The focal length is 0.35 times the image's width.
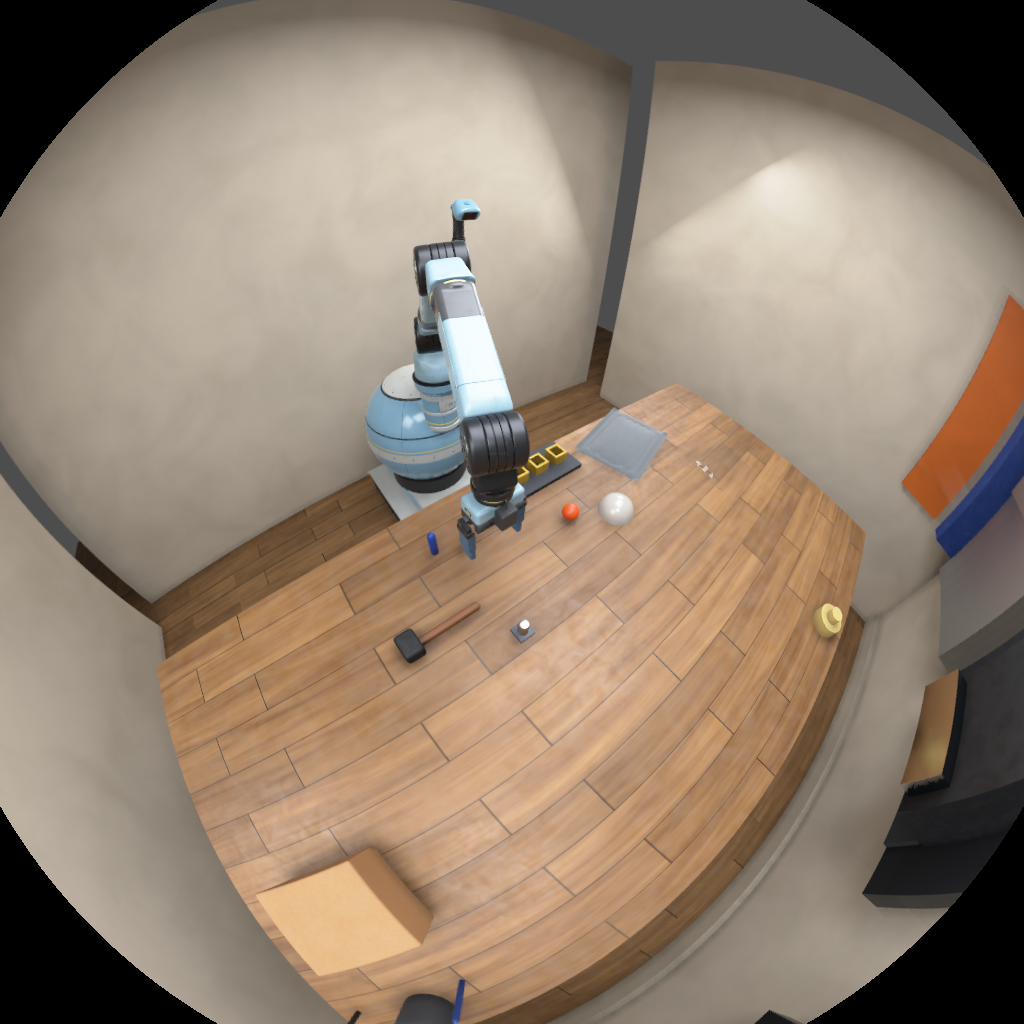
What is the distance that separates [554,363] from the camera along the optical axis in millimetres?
2430

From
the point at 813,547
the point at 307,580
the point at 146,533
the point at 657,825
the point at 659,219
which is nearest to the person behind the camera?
the point at 657,825

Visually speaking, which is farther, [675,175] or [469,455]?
[675,175]

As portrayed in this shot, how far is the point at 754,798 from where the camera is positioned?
0.440 metres

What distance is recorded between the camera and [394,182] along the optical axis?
97.7 cm

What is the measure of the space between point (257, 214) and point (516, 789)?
187.6 cm

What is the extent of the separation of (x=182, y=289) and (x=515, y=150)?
1618mm

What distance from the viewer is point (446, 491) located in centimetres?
168.6

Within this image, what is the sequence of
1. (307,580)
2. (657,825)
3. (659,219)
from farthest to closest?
(659,219)
(307,580)
(657,825)

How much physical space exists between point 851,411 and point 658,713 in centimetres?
181.6

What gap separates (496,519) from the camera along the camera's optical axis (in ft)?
1.831

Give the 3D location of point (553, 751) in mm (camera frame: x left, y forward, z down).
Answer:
(-75, 542, 434)

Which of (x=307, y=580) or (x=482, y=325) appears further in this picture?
(x=307, y=580)

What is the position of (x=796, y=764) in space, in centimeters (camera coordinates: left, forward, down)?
(-135.8, 99.7, 120.5)

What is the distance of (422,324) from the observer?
35.32 inches

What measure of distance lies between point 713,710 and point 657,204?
241.4 centimetres

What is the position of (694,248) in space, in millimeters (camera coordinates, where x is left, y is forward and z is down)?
(-1032, 1437, -1489)

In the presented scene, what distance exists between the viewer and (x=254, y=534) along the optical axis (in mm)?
1680

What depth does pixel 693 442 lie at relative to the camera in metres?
1.122

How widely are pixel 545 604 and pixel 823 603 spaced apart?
2.732 ft

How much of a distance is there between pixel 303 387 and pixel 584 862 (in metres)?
1.913

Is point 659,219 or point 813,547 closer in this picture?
point 813,547

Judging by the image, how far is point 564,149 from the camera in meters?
1.204
